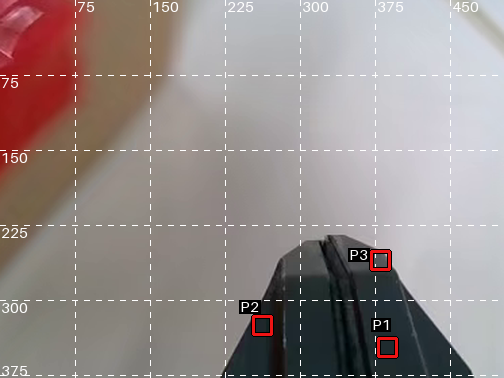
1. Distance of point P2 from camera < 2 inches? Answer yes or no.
no
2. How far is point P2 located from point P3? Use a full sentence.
Point P3 lies at a distance from point P2 of about 0.9 inches.
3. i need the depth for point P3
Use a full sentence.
The distance between the camera and point P3 comes out to 3.1 inches.
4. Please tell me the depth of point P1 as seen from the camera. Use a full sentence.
The z-distance from the camera to point P1 is 2.4 inches.
